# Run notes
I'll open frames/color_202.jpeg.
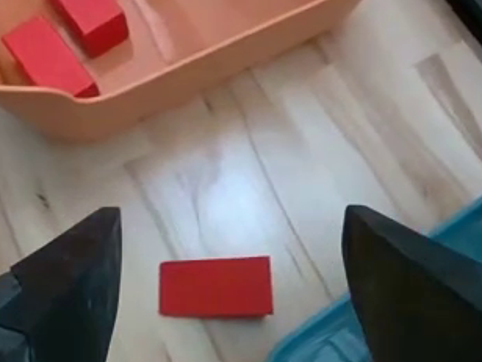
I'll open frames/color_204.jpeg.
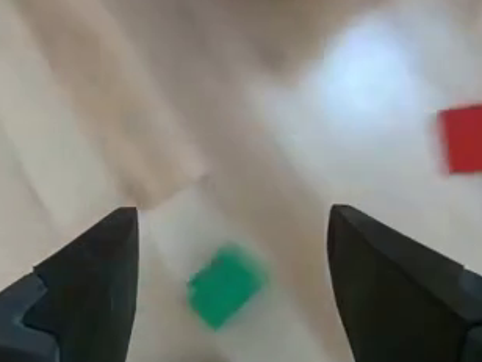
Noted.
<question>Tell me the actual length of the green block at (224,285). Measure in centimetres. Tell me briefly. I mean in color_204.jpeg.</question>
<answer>It's 3.7 centimetres long.</answer>
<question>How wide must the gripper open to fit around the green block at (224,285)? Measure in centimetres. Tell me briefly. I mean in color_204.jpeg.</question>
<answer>Around 2.4 centimetres across.</answer>
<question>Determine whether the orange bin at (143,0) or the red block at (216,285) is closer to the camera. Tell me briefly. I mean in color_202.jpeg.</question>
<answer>Closer: the red block</answer>
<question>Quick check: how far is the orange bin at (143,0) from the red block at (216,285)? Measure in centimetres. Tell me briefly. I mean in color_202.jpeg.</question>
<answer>Around 19.4 centimetres, point to point.</answer>
